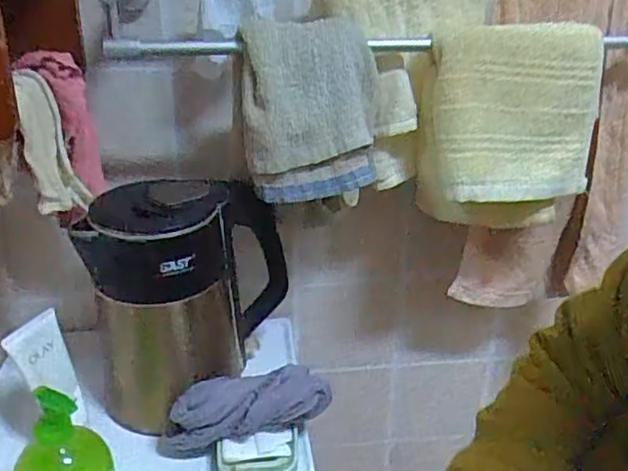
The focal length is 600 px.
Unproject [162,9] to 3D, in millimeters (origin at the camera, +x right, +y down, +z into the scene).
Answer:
(-163, -241, 638)

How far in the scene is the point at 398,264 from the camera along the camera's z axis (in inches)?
32.90

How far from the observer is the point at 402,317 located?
0.88 metres

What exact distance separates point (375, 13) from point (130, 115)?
0.29 metres

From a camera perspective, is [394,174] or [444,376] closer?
[394,174]

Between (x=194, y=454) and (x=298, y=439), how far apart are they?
108mm

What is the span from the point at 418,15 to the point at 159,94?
0.944 feet

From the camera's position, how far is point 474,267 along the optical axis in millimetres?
760

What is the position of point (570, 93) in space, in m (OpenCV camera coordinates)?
(0.262, -0.146, 0.614)

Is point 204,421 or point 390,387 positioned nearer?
point 204,421

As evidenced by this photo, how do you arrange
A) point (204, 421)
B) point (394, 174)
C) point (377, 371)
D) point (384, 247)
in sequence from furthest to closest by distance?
1. point (377, 371)
2. point (384, 247)
3. point (394, 174)
4. point (204, 421)

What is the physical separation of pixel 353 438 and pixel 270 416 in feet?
1.24

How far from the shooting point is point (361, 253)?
804 millimetres

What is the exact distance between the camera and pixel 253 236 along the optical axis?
65.4 centimetres

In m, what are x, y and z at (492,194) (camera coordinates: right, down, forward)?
(0.186, -0.043, 0.626)

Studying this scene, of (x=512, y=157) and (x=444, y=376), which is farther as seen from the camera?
(x=444, y=376)

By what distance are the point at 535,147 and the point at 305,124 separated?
9.57 inches

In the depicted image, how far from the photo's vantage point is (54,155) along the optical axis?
509 mm

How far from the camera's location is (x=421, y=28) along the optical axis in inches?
24.31

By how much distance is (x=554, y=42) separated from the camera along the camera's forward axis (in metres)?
0.62

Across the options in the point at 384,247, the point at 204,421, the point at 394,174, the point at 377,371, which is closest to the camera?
the point at 204,421

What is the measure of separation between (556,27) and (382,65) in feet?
0.64

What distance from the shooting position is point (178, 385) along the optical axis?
697mm
